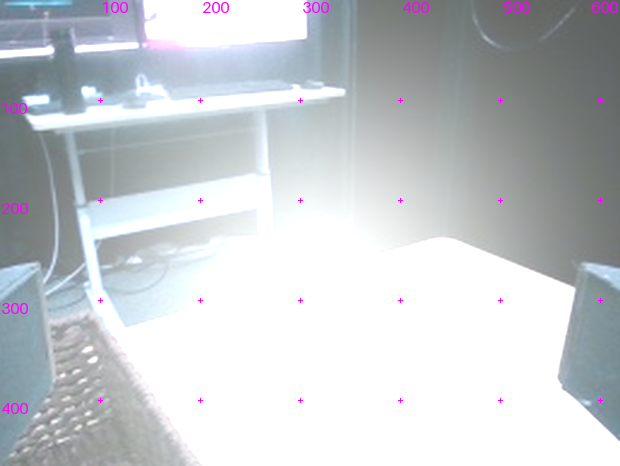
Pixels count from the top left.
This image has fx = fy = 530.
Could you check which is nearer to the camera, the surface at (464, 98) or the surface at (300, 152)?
surface at (464, 98)
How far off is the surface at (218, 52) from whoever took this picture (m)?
1.97
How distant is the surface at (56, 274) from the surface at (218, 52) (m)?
1.07
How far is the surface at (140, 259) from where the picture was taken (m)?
2.22
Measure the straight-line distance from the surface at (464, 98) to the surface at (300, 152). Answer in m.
1.00
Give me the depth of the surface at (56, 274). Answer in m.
1.98
